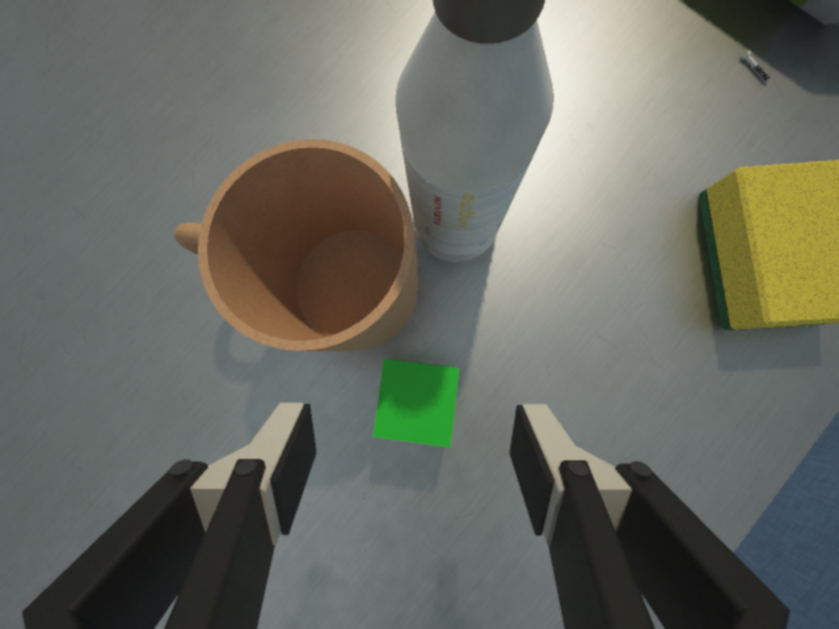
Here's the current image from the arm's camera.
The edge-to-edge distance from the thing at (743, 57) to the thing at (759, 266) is 7.6cm.
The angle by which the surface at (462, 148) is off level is 64°.
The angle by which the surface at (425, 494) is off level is 0°.
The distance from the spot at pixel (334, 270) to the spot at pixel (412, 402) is 10.5cm.
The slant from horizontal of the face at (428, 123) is 64°.
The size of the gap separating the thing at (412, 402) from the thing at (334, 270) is 1.0cm.
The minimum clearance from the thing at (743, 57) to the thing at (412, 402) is 29.1cm.
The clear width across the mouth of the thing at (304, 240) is 8.3cm.
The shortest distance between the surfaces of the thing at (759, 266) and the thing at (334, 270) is 18.9cm.
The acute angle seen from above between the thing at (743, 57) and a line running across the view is 57°.
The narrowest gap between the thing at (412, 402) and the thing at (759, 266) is 17.0cm.
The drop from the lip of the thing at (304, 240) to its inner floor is 8.9cm.
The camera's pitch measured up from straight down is 8°.
